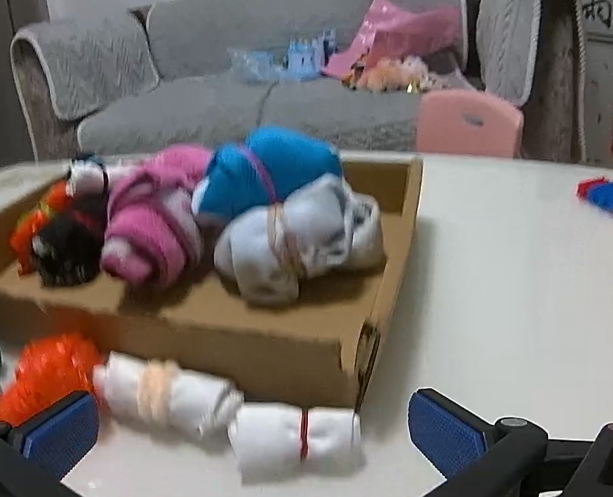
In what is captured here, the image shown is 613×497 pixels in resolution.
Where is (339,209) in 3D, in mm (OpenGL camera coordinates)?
(18, 21, -271)

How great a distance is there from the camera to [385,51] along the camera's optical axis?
1.252 metres

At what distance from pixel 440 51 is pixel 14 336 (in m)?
1.375

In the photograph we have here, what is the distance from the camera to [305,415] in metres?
0.183

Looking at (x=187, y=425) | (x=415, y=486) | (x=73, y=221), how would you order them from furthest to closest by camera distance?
1. (x=73, y=221)
2. (x=187, y=425)
3. (x=415, y=486)

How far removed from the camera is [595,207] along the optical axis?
38.2 centimetres

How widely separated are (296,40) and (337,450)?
61.91 inches

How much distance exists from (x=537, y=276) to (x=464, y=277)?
0.050m

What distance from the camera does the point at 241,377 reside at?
0.200 m

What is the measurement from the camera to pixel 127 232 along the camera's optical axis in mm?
270

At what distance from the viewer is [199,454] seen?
19.0 cm

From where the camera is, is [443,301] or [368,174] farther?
[368,174]

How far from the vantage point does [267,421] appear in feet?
0.591

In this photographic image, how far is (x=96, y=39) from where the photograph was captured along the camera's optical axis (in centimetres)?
139.3

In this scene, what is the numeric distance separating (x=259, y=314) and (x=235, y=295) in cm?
2.6

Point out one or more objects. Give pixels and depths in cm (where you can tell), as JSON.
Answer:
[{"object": "red band", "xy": [303, 434]}, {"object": "peach band", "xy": [165, 392]}, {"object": "pink chair", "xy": [469, 121], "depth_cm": 85.6}, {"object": "grey sofa", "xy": [257, 95], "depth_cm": 130.9}]

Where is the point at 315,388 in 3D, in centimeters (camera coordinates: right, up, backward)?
(0.4, -5.6, -19.2)

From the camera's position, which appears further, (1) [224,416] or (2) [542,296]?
(2) [542,296]
